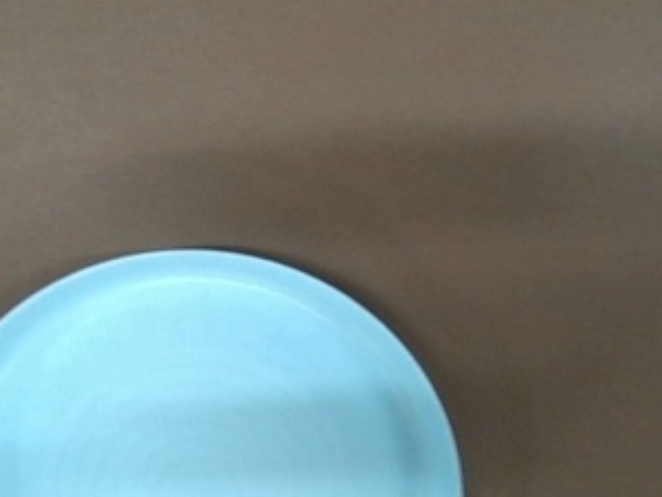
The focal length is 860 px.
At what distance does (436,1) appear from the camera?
0.960 feet

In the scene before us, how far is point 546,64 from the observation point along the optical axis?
298mm

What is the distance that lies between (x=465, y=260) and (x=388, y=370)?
1.87 inches

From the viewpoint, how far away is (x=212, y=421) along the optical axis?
0.297 metres

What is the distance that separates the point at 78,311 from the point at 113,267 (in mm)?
24

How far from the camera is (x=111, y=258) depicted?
0.954ft

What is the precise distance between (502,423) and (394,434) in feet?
0.136

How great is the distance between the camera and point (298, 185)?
294mm

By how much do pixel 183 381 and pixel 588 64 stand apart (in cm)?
17.6

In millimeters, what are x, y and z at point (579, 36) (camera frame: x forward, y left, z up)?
(298, -84, 71)

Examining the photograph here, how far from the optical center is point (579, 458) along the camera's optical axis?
315 millimetres

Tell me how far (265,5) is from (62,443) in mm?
164

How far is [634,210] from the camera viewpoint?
1.005 ft

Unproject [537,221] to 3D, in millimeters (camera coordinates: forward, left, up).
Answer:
(304, -72, 9)

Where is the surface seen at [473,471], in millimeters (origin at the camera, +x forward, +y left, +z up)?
(311, -53, -83)

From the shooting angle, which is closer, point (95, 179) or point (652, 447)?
point (95, 179)

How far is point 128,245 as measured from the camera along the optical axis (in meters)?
0.291

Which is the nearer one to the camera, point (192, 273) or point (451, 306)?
point (192, 273)

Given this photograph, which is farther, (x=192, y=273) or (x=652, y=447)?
(x=652, y=447)

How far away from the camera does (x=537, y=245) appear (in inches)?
11.99
